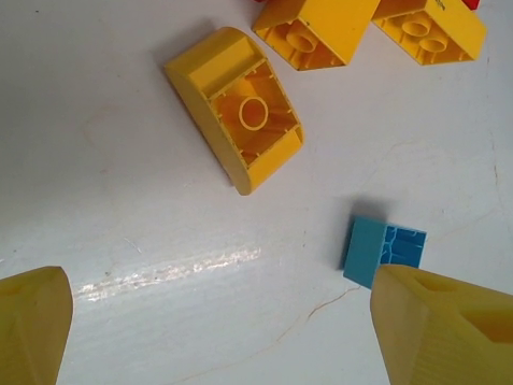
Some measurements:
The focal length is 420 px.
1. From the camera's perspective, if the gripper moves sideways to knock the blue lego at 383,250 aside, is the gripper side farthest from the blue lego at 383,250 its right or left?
left
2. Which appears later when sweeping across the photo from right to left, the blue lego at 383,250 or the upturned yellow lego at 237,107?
the upturned yellow lego
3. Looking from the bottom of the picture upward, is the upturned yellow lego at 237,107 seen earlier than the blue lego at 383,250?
no
